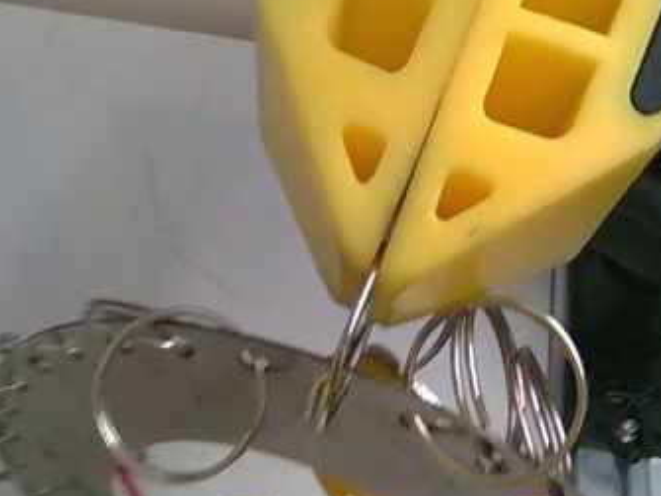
| depth margin the point at (64, 275) over the point at (642, 390) | 7.2 cm |
| line length the point at (172, 97) to the point at (298, 180) | 63.0 cm |
| more remote of the point at (263, 295) and the point at (172, 97) | The point at (172, 97) |
| the point at (34, 159) camera range | 63.1 cm |
| viewer distance to the point at (150, 105) | 68.8 cm |
| distance from the point at (642, 390) to the point at (34, 159) | 48.4 cm |
